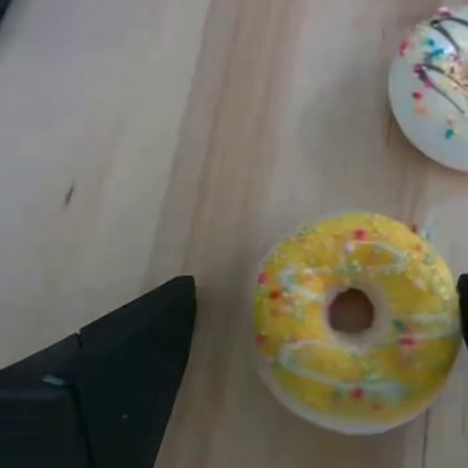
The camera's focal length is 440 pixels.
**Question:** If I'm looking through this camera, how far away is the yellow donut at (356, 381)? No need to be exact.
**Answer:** 9 cm

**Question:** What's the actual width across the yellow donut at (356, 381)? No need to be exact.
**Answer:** 4 cm

